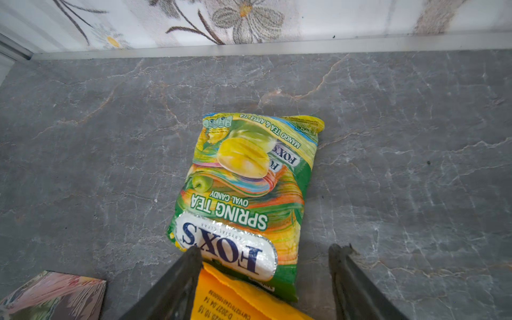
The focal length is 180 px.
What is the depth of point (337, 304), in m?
0.074
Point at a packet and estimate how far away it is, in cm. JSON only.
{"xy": [239, 214], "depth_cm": 14.8}
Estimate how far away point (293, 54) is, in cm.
22.5
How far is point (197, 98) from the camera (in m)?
0.245
